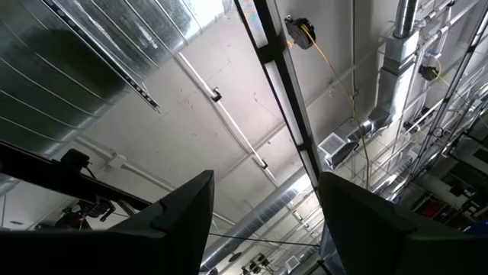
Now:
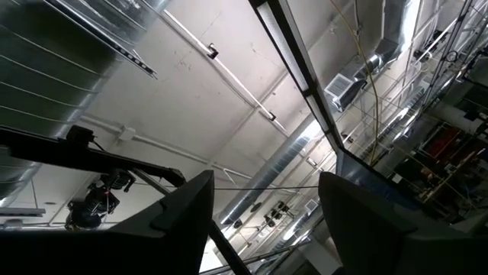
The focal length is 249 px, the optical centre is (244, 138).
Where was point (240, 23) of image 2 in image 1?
[246, 73]
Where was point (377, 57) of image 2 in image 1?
[370, 123]
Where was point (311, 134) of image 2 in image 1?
[300, 187]
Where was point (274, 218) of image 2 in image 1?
[252, 271]
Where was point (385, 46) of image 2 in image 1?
[378, 113]
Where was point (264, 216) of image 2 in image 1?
[241, 268]
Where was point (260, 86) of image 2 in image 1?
[257, 134]
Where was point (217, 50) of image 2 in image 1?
[221, 94]
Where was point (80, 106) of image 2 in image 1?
[78, 127]
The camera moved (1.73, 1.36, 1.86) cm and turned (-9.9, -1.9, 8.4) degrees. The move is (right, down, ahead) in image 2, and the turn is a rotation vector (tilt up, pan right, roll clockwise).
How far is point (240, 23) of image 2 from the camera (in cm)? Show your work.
Match in image 1: (246, 73)
Lens distortion: small
Without the rotation = (246, 73) rotated by (9.9, 1.9, -8.4) degrees = (241, 24)
Disparity in x = 241 - 240 = 1 px, too small to triangulate
Depth ≈ 242.9 cm
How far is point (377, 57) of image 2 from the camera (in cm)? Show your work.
Match in image 1: (370, 123)
Lens distortion: small
Without the rotation = (370, 123) rotated by (9.9, 1.9, -8.4) degrees = (378, 58)
Disparity in x = 378 - 377 = 1 px, too small to triangulate
Depth ≈ 394.0 cm
